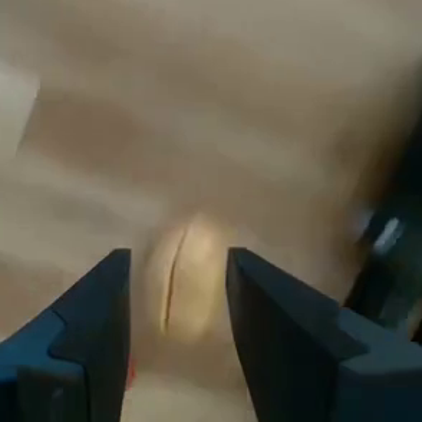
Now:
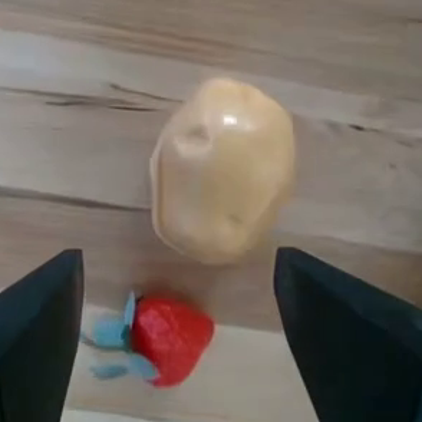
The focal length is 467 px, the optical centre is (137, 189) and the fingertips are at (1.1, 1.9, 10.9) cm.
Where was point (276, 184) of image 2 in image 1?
[213, 298]
